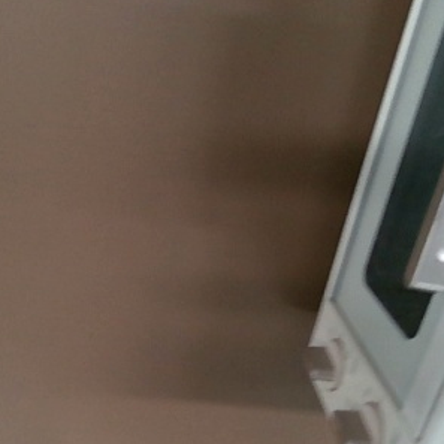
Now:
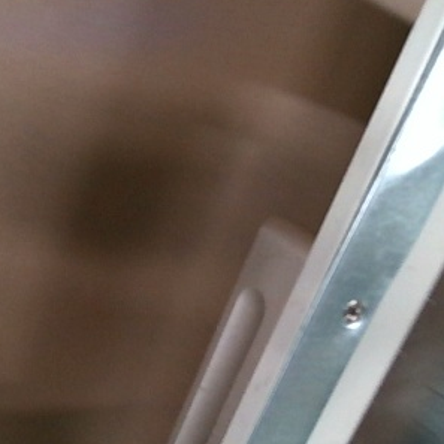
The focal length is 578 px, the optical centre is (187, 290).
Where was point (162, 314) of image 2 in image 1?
[170, 17]
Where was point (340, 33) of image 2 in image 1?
out of view
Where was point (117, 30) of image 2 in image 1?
out of view
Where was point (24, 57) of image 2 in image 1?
out of view
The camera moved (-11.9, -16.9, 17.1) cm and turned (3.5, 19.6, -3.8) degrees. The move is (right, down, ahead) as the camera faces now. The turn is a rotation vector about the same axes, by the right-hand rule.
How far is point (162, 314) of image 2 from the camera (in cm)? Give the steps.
Match in image 1: (170, 17)
Lens distortion: small
With the camera's turn undone = (170, 17) rotated by (-3.5, -19.6, 3.8) degrees = (-16, 36)
Shift in y = 36 - 314 = -278 px
Pixels from centre = 36 - 290 = -254 px
Depth = (focal length * move down - pixels from centre * move ahead) / shift = (578 * (-16.9) - (-254) * 17.1) / (-278) = (-9768.2 - (-4343.4)) / (-278) = -5424.8 / (-278) = 19.5 cm
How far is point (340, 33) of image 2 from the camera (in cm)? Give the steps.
Match in image 1: out of view, so can't triangulate
Depth ≈ 17.1 cm
